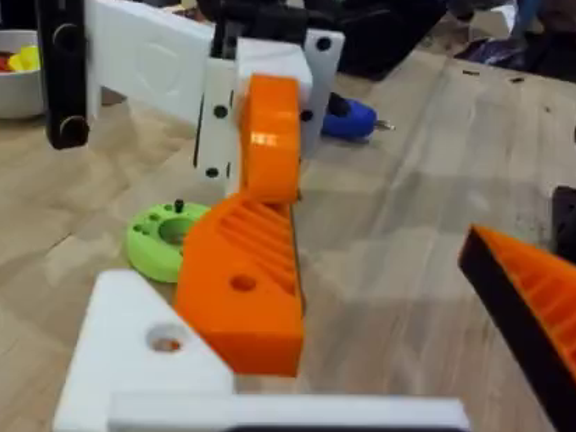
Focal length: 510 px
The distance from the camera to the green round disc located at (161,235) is 0.418m.
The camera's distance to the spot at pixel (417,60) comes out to 0.901m.
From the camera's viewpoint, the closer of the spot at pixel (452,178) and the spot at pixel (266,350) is the spot at pixel (266,350).
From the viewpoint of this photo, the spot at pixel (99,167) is 0.514m away.
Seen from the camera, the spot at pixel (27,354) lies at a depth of 0.322m.
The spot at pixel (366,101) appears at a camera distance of 0.734m.
